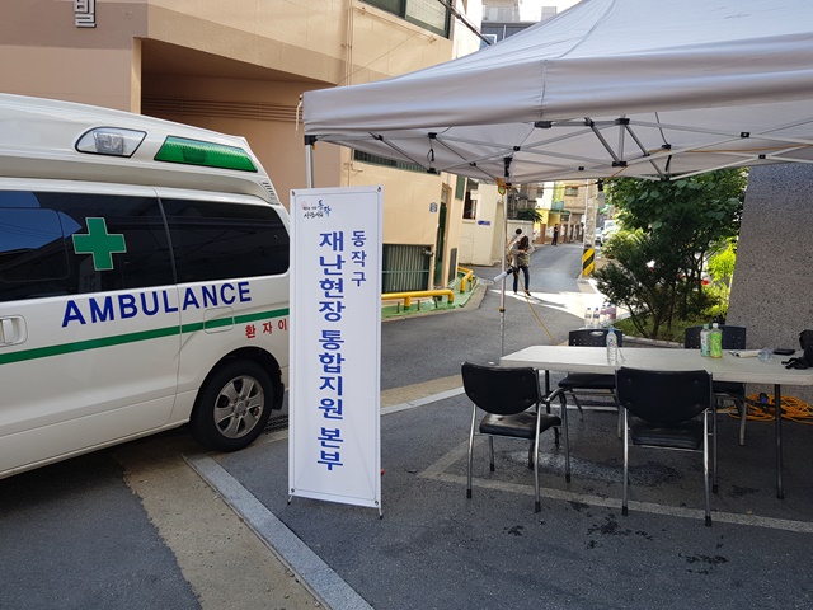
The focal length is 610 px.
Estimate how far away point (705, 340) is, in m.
3.77
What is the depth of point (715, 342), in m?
3.71
